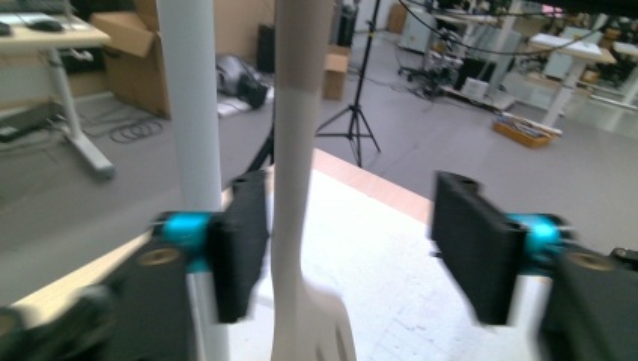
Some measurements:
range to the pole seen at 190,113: 0.14 meters
